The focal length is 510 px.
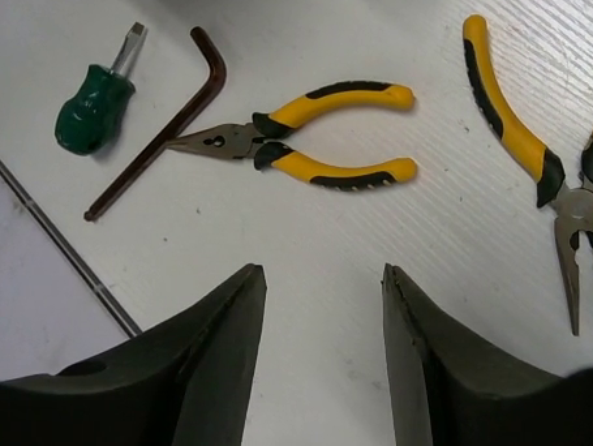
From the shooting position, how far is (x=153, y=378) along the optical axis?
0.235 feet

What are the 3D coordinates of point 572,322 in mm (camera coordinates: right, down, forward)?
(131, 48, 231)

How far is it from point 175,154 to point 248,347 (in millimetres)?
240

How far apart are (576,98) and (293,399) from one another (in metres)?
0.231

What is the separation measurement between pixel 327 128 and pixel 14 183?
281 mm

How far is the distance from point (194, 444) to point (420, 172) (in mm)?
208

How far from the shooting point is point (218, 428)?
0.325 feet

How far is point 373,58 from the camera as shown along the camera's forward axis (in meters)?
0.273

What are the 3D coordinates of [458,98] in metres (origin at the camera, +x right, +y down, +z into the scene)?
(0.082, -0.063, 0.253)

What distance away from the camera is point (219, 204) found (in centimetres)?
33.1

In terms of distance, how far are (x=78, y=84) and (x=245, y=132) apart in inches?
6.26

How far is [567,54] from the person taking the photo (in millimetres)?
226

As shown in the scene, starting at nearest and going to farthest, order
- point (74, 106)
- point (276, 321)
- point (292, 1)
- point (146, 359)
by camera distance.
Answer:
point (146, 359), point (292, 1), point (276, 321), point (74, 106)

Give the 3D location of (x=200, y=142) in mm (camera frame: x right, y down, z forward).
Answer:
(-59, -50, 324)

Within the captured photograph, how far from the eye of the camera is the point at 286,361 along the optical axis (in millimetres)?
316

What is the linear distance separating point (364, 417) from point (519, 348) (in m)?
0.099

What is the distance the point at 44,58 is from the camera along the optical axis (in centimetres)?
40.1

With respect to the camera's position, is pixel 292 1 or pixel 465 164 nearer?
pixel 465 164

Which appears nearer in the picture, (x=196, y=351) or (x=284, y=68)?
(x=196, y=351)

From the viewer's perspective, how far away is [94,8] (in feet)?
1.220

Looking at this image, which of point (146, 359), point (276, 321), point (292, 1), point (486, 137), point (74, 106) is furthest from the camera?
point (74, 106)

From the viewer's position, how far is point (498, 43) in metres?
0.241
